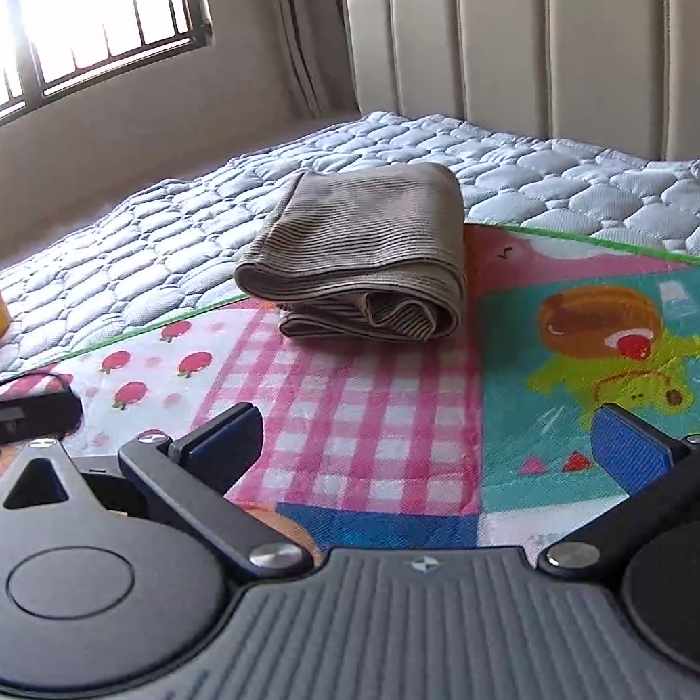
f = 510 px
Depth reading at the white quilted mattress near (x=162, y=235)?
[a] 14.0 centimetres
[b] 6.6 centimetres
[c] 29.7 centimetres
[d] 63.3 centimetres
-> d
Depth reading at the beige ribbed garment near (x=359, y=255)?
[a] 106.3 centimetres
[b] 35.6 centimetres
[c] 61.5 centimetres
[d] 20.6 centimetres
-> b
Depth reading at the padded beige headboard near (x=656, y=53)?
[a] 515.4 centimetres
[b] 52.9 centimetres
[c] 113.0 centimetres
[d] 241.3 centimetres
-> b
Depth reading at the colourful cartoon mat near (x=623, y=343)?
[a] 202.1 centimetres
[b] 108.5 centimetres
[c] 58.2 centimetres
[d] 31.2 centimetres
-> d
